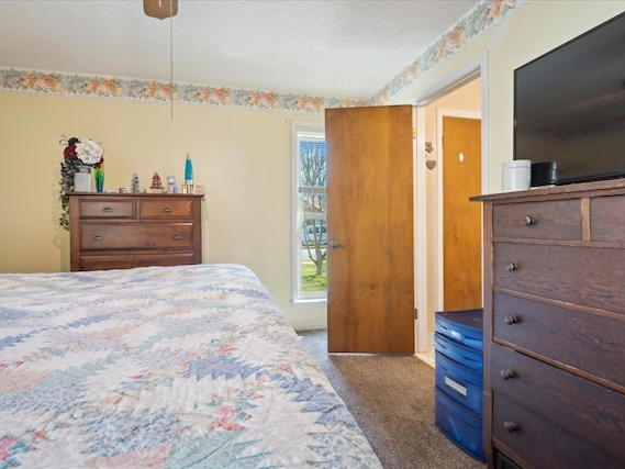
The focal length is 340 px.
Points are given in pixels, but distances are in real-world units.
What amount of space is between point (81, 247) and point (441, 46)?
122 inches

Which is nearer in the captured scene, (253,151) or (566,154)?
(566,154)

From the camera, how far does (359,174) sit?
9.46 ft

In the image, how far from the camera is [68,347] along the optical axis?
78 centimetres

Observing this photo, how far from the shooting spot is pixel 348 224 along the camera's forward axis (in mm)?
2893

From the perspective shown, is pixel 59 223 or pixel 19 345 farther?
pixel 59 223

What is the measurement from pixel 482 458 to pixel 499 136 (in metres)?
1.68

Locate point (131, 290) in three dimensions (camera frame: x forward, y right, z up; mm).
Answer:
(1395, -756, -233)

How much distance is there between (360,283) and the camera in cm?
289

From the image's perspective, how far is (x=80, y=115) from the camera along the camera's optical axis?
300 cm

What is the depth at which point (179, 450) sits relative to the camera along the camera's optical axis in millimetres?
441

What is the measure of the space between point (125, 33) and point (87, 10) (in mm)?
290

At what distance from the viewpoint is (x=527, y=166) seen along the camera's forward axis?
59.1 inches

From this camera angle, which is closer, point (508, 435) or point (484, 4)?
point (508, 435)

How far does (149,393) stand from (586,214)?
1.25 meters

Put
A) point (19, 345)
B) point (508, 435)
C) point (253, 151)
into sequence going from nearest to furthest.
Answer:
point (19, 345) < point (508, 435) < point (253, 151)

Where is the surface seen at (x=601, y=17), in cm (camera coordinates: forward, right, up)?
(153, 124, 93)

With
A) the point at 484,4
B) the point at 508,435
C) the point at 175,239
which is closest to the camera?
the point at 508,435

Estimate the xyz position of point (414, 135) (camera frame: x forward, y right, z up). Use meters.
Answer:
(2.99, 0.87, 0.85)

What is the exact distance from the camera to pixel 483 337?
4.88 feet

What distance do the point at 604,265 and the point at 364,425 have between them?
4.54 feet

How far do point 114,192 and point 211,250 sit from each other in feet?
3.42

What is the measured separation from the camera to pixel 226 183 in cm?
339
